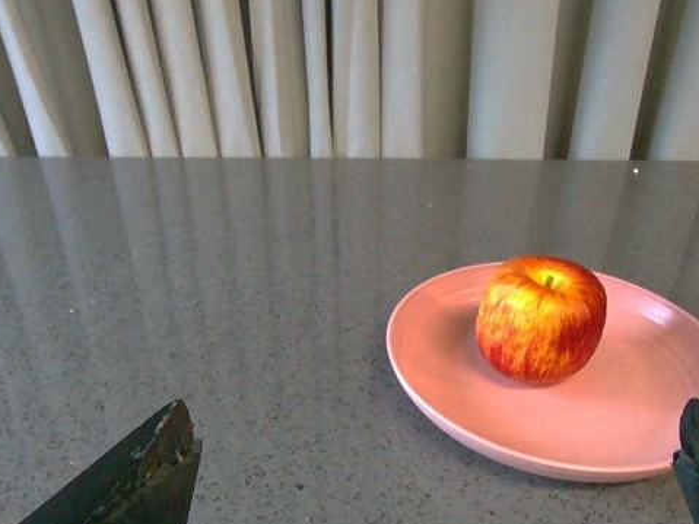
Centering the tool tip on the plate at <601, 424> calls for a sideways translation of 11.4 centimetres to the right.
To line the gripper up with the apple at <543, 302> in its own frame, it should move 8.0 centimetres to the right and 9.0 centimetres down.
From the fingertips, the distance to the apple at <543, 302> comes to 21.7 centimetres.
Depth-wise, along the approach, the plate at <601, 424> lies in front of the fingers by 15.6 centimetres.
